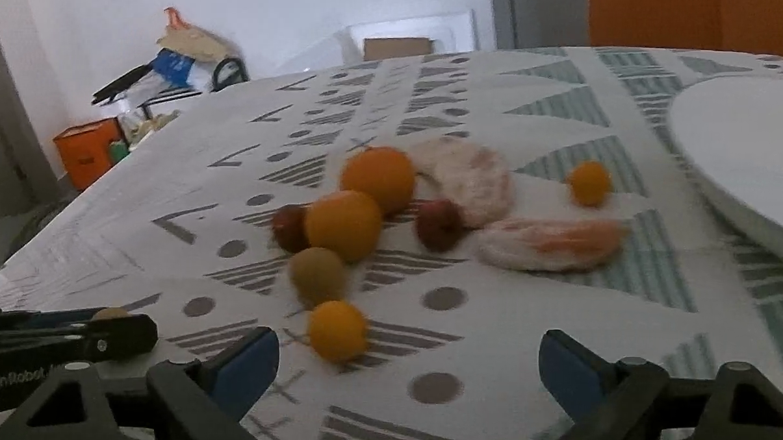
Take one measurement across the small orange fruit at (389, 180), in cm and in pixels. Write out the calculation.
Real span: about 4.0 cm
Edges: (351, 157), (413, 195)
Span in pixels = sqrt((413 - 351)^2 + (195 - 157)^2) = 73 px
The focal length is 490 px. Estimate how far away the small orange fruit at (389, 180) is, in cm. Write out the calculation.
Depth = focal length * real span / span in pixels = 490 * 4.0 / 73 = 26.8 cm
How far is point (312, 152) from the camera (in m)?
0.34
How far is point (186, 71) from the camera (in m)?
1.67
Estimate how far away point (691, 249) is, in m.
0.21
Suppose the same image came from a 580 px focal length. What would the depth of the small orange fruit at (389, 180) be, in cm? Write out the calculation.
Depth = focal length * real span / span in pixels = 580 * 4.0 / 73 = 31.8 cm
